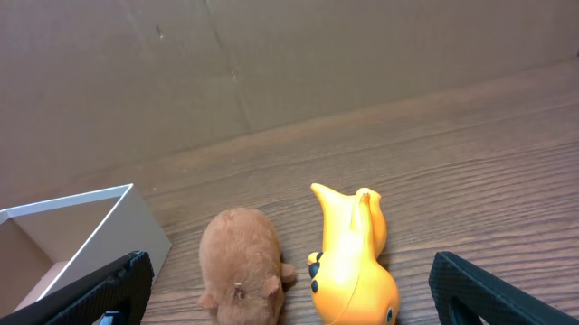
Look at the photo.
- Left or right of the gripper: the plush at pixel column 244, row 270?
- left
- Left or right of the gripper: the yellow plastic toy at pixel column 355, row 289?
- right
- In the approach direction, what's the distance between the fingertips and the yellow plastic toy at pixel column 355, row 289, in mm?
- 79 millimeters
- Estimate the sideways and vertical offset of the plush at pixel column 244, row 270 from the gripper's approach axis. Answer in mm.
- left: 34 millimeters and down: 104 millimeters
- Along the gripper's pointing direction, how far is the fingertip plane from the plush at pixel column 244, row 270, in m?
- 0.103 meters
